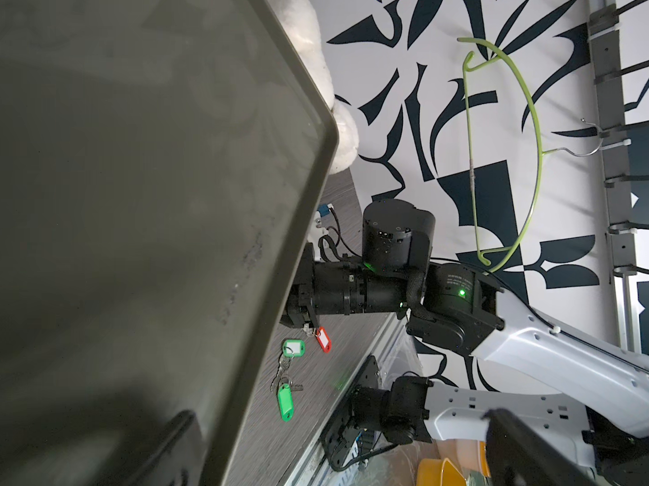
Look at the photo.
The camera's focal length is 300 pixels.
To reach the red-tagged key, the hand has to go left.
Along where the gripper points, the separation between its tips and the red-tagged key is 0.329 m.
